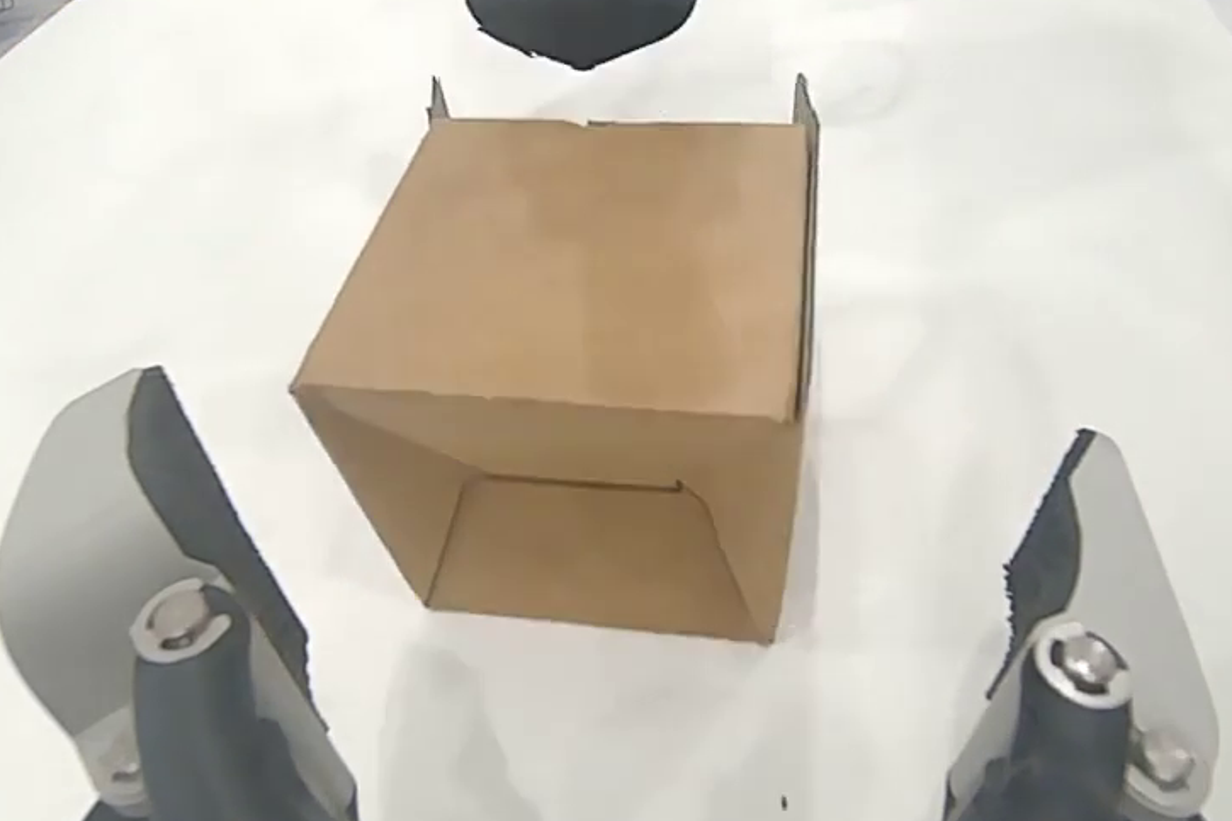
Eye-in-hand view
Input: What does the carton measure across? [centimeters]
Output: 8.3
